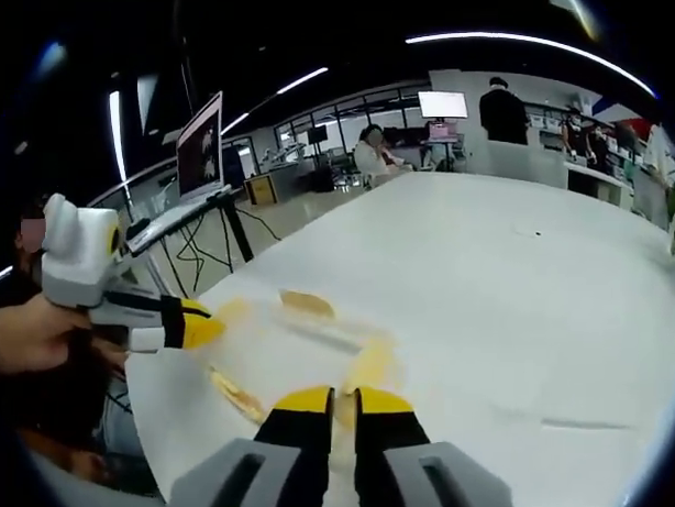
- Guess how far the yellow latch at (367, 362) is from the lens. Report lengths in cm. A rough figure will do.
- Estimated at 19 cm.
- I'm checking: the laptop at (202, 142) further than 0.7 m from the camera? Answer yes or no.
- No.
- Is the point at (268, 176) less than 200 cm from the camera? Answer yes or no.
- No.
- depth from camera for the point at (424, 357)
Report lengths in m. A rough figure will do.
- The point at (424, 357) sits about 0.18 m away.
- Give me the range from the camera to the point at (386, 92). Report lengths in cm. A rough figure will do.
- I'd say 386 cm.
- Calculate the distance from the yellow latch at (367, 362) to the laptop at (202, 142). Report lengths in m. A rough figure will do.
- It's about 0.55 m.
